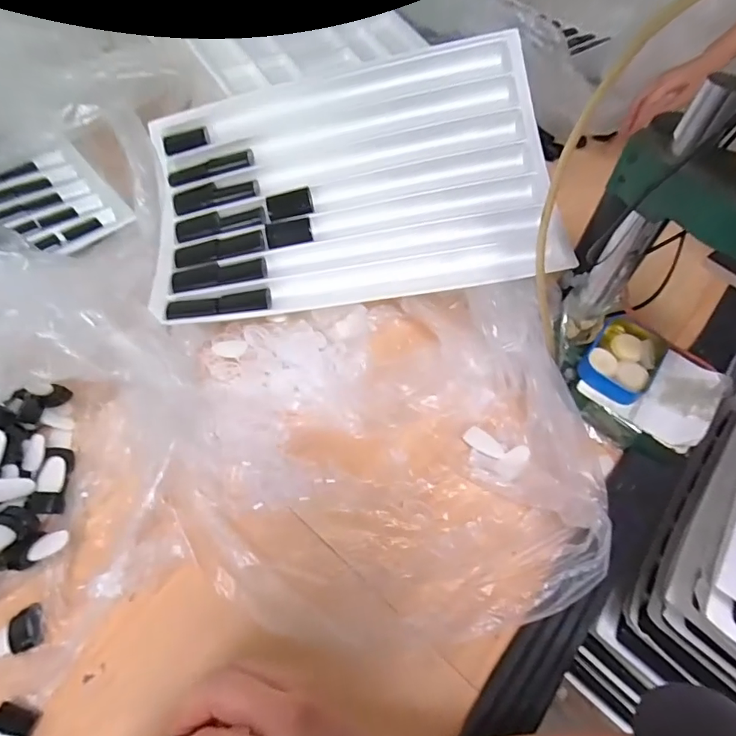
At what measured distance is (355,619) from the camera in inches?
16.06

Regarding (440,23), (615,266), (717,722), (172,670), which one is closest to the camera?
(717,722)

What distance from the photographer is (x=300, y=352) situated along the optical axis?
547 mm

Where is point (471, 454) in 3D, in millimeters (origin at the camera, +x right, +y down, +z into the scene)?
(108, 90, 498)

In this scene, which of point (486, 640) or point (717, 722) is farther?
point (486, 640)

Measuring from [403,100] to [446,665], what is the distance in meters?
0.670

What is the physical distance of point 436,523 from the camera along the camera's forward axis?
45.6 cm

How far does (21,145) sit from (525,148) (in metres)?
0.750

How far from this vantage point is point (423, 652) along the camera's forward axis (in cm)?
39.8

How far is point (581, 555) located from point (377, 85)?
0.643m

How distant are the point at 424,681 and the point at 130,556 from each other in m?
0.262

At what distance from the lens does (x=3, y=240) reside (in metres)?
0.539

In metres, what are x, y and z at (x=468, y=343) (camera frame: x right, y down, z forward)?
(0.116, -0.029, 0.551)

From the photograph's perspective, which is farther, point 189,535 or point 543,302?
point 543,302

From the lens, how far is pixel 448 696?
383 mm

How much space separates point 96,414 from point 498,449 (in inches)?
15.99

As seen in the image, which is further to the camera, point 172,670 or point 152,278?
point 152,278

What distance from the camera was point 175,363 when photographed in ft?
1.518

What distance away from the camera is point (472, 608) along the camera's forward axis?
0.408 m

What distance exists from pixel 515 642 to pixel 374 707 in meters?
0.126

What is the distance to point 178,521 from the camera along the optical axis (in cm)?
41.5

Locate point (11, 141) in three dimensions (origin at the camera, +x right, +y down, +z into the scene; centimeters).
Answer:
(-54.5, -34.6, 73.4)

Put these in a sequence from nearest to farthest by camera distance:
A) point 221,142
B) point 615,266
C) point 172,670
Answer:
point 172,670 → point 615,266 → point 221,142
